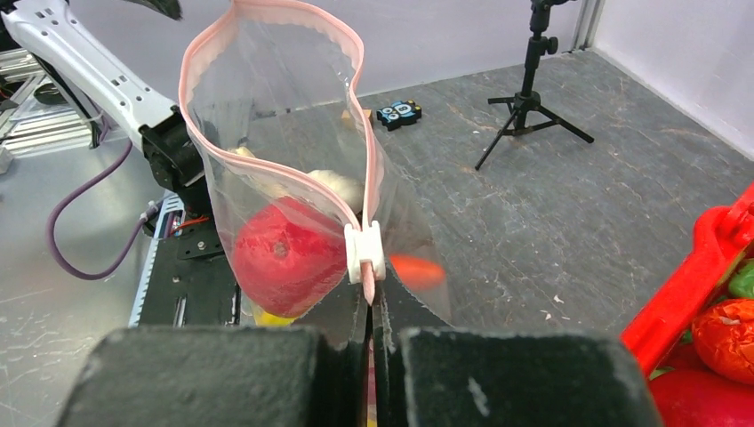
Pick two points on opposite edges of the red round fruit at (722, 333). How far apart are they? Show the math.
True size: about 3.3 cm
Edges: (722, 302), (722, 375)
Size in pixels = 375 - 302 = 73 px
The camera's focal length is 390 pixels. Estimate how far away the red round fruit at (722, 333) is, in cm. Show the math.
Depth = focal length * true size / size in pixels = 390 * 3.3 / 73 = 17.6 cm
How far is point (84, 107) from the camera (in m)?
0.72
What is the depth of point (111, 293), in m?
0.48
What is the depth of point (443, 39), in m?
0.78
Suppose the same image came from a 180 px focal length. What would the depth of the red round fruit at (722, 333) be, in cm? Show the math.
Depth = focal length * true size / size in pixels = 180 * 3.3 / 73 = 8.1 cm
